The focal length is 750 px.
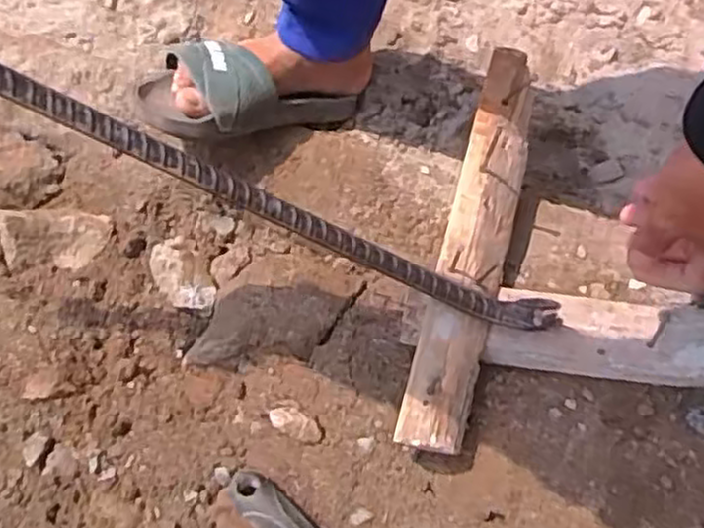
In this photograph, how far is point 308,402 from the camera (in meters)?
0.647

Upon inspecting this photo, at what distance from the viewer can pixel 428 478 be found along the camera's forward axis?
60.6 cm

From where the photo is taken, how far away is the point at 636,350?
61.6cm

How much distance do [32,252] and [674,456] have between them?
618 mm

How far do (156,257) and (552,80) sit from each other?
1.604 feet

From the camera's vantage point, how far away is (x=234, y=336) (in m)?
0.670

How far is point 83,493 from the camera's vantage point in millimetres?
609

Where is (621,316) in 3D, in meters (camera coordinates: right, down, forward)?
(0.225, 0.044, 0.631)

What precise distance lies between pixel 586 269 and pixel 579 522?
22.7 cm

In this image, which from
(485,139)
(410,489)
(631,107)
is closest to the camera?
(410,489)

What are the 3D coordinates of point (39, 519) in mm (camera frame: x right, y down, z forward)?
(-251, 205, 595)

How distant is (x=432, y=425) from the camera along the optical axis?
56.3 cm

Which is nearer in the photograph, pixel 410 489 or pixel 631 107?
pixel 410 489

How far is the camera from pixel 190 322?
2.313ft

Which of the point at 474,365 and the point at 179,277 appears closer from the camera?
the point at 474,365

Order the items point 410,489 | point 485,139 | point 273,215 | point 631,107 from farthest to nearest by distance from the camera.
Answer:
1. point 631,107
2. point 485,139
3. point 410,489
4. point 273,215

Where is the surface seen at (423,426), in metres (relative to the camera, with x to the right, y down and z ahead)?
(0.053, 0.122, 0.561)

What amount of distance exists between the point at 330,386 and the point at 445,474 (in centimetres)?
12.2

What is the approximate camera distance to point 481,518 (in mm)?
587

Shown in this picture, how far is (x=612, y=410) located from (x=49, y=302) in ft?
1.716

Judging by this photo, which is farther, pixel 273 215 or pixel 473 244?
pixel 473 244

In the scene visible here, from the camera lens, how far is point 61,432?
63.7 centimetres

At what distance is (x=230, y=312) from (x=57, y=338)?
16.2 cm
